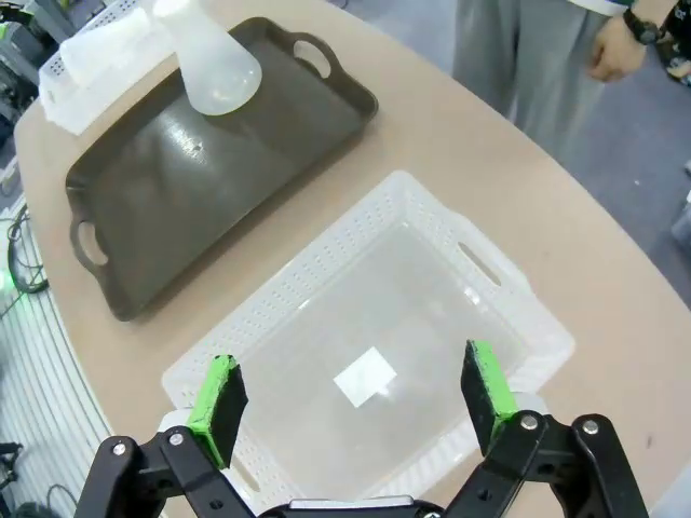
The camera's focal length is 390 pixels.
1. Along the viewing direction, how far away is the spot at (382,373)?
0.363 meters
2. how much farther is the spot at (638,123) compared to the spot at (554,32)
0.815 meters
3. Let me know the depth of the spot at (211,91).
0.431 meters
4. In terms of distance to the camera, which is greater: the spot at (107,459) or the spot at (391,311)?
the spot at (391,311)
5. Need depth of the spot at (73,42) from the camera.
0.482 meters
6. I want to know how far the spot at (554,32) is from the spot at (73,42).
0.839 meters
